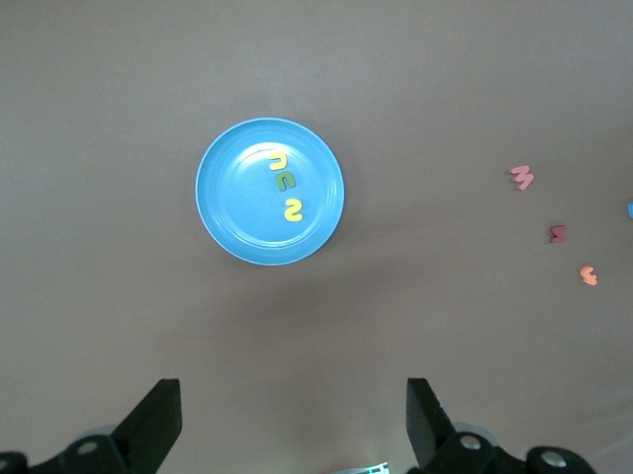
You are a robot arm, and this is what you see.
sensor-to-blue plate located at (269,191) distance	0.528 m
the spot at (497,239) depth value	0.567 m
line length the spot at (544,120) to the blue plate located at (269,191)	0.395 m
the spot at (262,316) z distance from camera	0.576 m
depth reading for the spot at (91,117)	0.500 m
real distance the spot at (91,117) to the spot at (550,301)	0.716 m
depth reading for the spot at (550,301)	0.594 m
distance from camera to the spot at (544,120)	0.530 m
